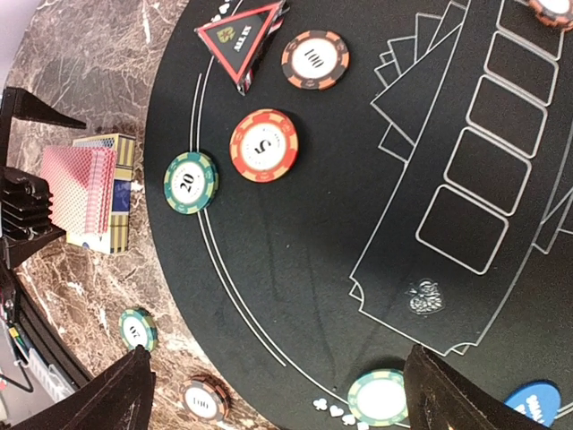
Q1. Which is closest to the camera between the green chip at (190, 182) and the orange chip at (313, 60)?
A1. The orange chip.

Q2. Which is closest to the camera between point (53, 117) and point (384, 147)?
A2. Point (384, 147).

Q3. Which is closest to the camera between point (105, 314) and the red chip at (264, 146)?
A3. The red chip at (264, 146).

